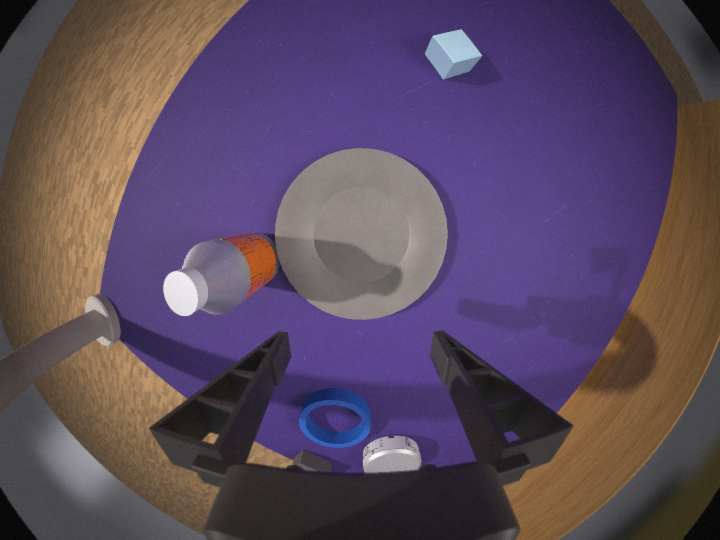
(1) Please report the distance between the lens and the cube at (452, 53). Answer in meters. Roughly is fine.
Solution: Roughly 0.19 m from the viewpoint.
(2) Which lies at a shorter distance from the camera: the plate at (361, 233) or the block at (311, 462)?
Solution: The plate is closer.
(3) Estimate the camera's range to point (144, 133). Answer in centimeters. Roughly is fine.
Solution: 88 cm or so.
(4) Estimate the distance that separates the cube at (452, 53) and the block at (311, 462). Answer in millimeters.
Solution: I'd say 554 mm.
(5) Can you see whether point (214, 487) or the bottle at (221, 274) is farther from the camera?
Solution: Point (214, 487) is deeper.
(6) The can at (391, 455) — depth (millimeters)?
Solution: That's 293 mm.
